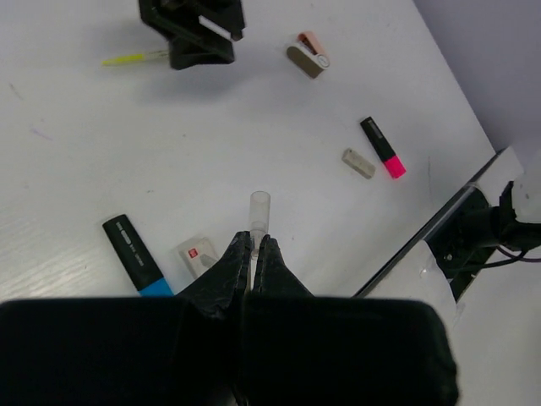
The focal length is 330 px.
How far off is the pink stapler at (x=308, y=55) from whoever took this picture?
That's 46.7 centimeters.
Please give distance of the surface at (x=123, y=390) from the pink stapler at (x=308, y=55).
roughly 49.9 centimeters
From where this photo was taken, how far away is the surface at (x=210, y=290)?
I'd say 8.4 centimeters.
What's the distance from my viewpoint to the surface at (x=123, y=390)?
2.9 centimeters, roughly.
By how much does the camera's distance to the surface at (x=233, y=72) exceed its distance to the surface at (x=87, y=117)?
9.7 centimeters, approximately.
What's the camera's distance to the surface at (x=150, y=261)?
Maybe 32.0 centimeters.
